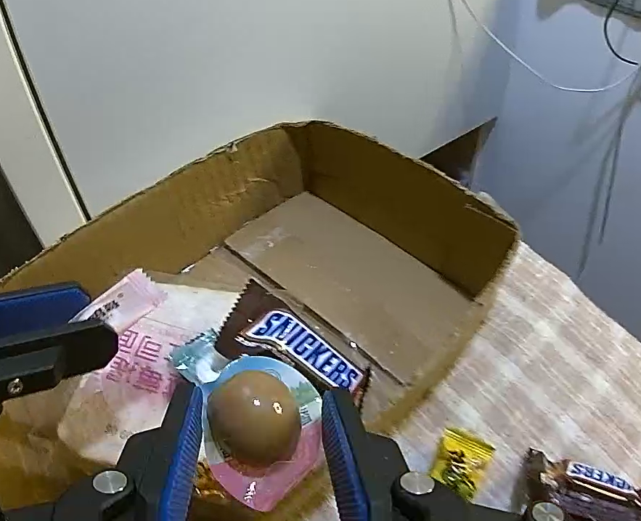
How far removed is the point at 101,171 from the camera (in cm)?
30.0

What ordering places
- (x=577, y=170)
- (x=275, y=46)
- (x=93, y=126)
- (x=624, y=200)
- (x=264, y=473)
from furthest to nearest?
1. (x=577, y=170)
2. (x=624, y=200)
3. (x=275, y=46)
4. (x=93, y=126)
5. (x=264, y=473)

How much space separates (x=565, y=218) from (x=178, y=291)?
2.175 ft

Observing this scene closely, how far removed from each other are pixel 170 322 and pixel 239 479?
0.105 m

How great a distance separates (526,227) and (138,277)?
2.312ft

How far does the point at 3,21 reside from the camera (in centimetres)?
18.7

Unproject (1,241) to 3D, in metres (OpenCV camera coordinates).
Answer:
(-0.329, -0.024, 0.382)

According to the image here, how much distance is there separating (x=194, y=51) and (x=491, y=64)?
0.464m

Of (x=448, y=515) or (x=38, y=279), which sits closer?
(x=448, y=515)

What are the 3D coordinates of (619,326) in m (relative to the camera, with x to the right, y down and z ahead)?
(0.200, 0.039, 0.246)

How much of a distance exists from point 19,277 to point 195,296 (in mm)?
98

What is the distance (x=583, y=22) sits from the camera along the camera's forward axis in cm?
47.2

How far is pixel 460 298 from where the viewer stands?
0.846ft

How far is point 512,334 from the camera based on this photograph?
0.243 m

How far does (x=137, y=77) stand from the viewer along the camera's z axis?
11.01 inches

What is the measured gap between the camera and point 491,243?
22.9 centimetres

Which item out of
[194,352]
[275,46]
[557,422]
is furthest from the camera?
[275,46]

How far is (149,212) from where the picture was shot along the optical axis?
0.245 m

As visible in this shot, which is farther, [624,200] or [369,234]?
[624,200]

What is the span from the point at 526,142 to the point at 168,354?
0.671 m

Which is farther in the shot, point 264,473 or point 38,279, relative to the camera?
point 38,279

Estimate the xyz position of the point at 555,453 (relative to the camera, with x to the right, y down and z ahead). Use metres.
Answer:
(0.125, 0.095, 0.193)

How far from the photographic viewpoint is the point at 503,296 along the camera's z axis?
261mm
